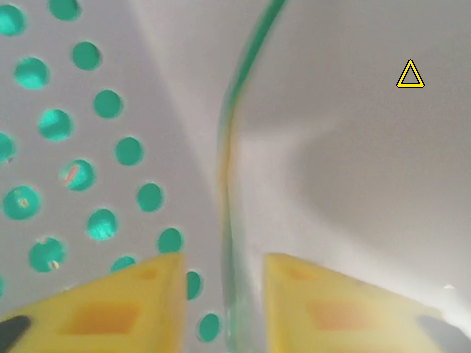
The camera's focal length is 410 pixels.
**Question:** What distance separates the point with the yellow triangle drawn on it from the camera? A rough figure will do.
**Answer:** Approx. 7 cm.

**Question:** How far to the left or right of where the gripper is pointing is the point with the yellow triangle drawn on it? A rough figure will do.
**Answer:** 3 cm to the right.

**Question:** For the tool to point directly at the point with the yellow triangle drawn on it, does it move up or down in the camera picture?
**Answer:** Up.

